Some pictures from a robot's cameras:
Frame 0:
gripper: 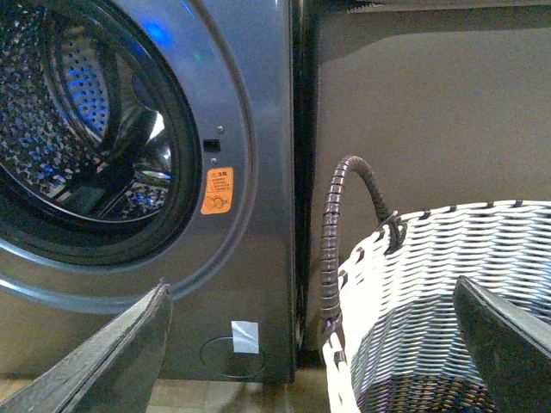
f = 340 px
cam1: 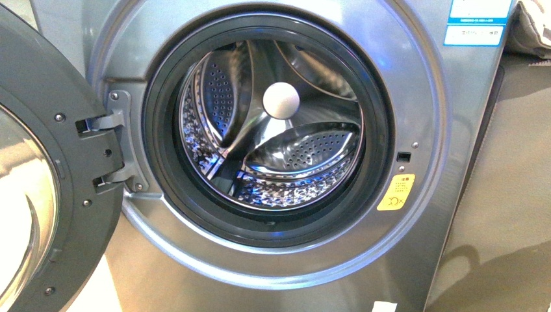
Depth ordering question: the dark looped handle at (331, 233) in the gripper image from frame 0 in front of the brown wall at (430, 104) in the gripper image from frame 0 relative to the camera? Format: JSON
{"estimate": true}

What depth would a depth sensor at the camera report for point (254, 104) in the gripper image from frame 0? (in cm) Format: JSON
{"estimate_cm": 35}

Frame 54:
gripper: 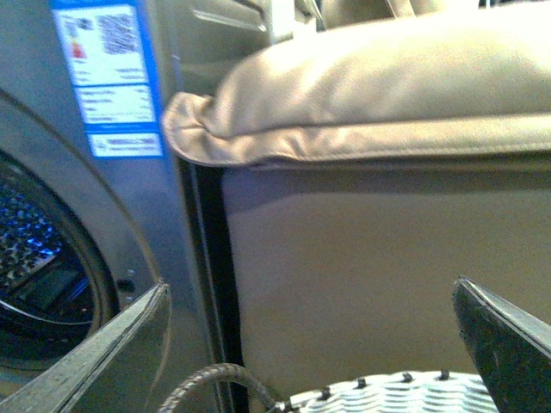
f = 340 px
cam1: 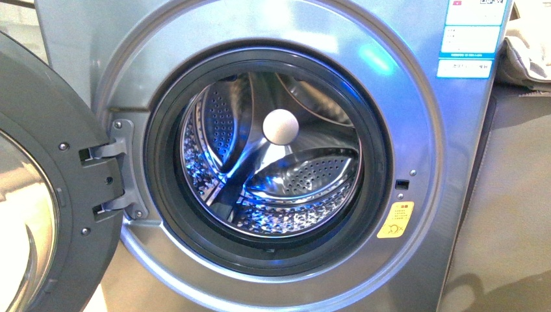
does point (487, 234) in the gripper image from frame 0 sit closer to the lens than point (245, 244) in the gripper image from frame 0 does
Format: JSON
{"estimate": true}

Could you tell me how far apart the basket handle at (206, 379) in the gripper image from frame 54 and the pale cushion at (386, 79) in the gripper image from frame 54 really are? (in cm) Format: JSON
{"estimate_cm": 25}

